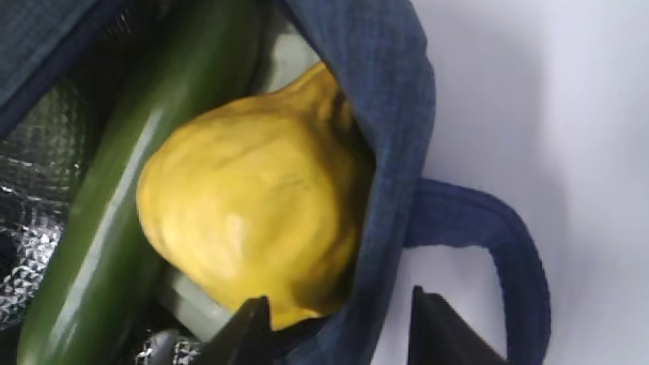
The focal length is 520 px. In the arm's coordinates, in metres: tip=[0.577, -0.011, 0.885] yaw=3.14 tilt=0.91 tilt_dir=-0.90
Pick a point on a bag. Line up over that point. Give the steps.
Bag: at (390, 143)
Where the gripper would land: (362, 331)
Error right in the picture ≈ 0.016 m
Error up in the picture ≈ 0.042 m
Picture right, in the arm's axes = (cos(yaw), sin(yaw)) = (cos(3.14), sin(3.14)) = (-1.000, 0.002)
Picture up, in the arm's axes = (-sin(yaw), cos(yaw)) = (-0.002, -1.000)
Move = error right × picture right + error up × picture up = 0.016 × (-1.000, 0.002) + 0.042 × (-0.002, -1.000) = (-0.016, -0.042) m
Goal = tip + move = (0.577, -0.011) + (-0.016, -0.042) = (0.561, -0.053) m
Distance to move = √((-0.016)² + (-0.042)²) = 0.045 m
Lined up already (within 0.02 m)? 0.045 ≥ 0.02, so no
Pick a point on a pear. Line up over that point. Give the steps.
Pear: at (251, 212)
Where the gripper would land: (362, 331)
Error right in the picture ≈ -0.017 m
Error up in the picture ≈ 0.029 m
Picture right, in the arm's axes = (cos(yaw), sin(yaw)) = (cos(3.14), sin(3.14)) = (-1.000, 0.002)
Picture up, in the arm's axes = (-sin(yaw), cos(yaw)) = (-0.002, -1.000)
Move = error right × picture right + error up × picture up = -0.017 × (-1.000, 0.002) + 0.029 × (-0.002, -1.000) = (0.017, -0.029) m
Goal = tip + move = (0.577, -0.011) + (0.017, -0.029) = (0.594, -0.040) m
Distance to move = √(0.017² + (-0.029)²) = 0.034 m
Lined up already (within 0.02 m)? 0.034 ≥ 0.02, so no
